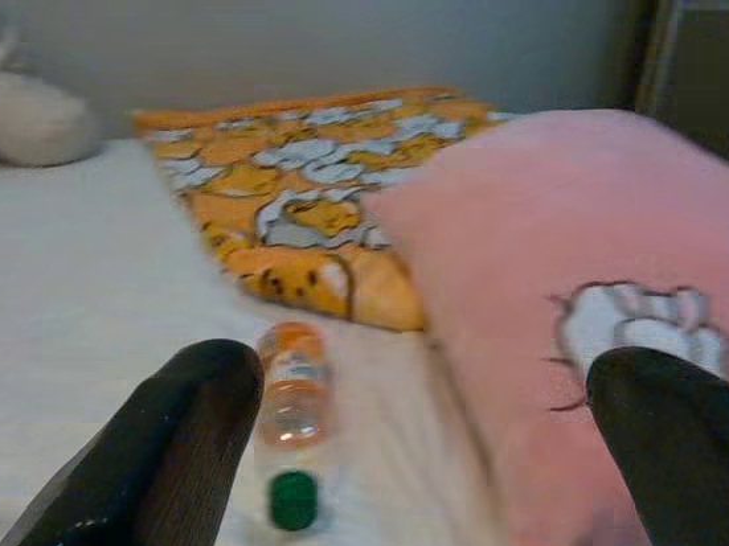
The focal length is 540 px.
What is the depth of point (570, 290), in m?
0.29
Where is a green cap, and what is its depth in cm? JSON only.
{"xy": [293, 503], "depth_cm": 29.4}
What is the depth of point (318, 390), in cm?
37.6
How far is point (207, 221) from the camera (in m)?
0.69
